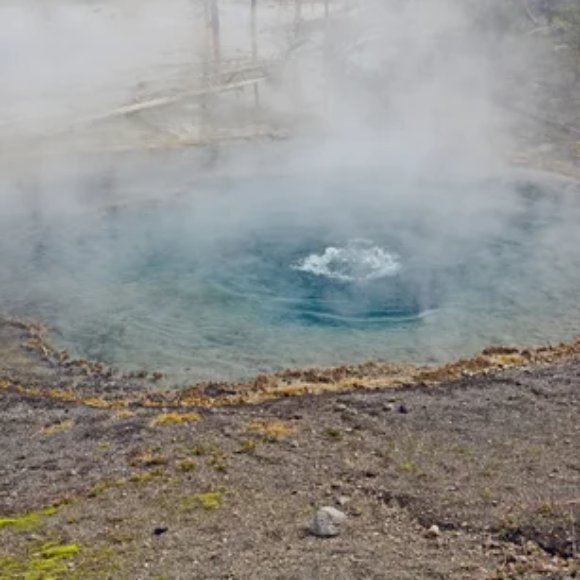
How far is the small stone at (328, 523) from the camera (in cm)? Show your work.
Opposite edges: (310, 522), (347, 522)
Actual size ≈ 19.4 cm
Size in pixels = 347 - 310 = 37 px
Focal length ≈ 980 px
Distance = focal length × actual size / size in pixels = 980 × 19.4 / 37 = 513.8 cm
